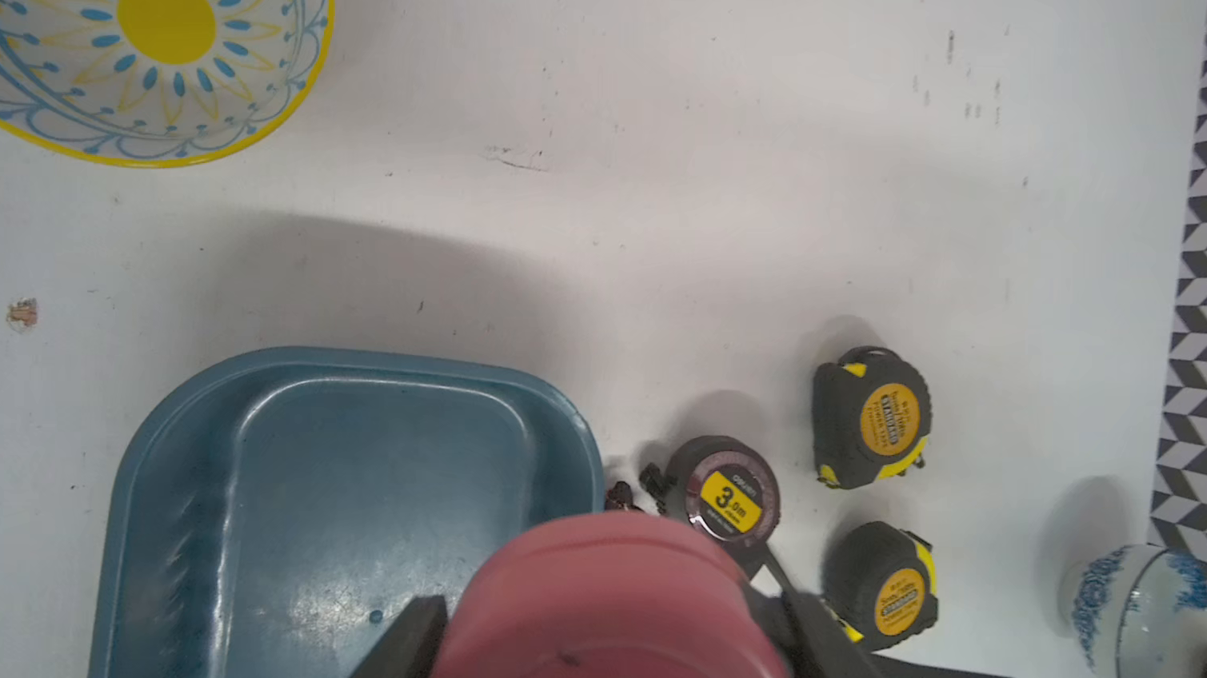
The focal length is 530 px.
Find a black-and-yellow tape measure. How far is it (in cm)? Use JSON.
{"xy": [869, 418], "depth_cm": 32.4}
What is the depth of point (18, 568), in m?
0.216
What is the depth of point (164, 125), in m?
0.210
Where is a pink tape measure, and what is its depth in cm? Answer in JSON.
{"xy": [605, 589], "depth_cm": 8.6}
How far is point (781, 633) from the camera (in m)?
0.082
